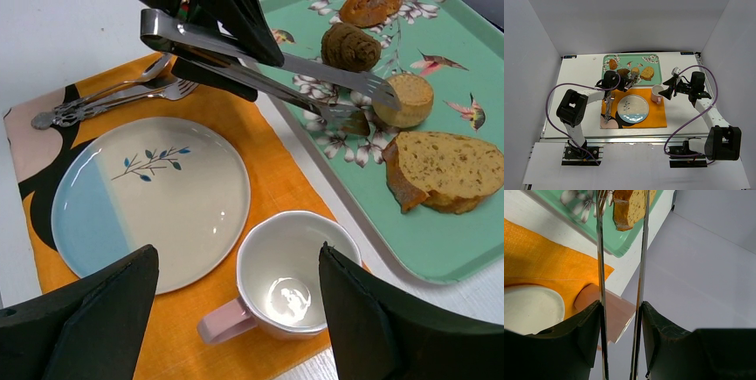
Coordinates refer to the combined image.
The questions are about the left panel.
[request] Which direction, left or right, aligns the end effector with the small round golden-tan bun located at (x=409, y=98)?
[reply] Right.
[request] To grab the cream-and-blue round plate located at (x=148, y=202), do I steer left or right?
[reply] Left.
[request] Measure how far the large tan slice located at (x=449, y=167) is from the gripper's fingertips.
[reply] Around 0.296 meters.
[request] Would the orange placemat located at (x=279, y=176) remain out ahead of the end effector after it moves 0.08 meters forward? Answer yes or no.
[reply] Yes.
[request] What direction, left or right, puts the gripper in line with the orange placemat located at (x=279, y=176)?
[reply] Right.
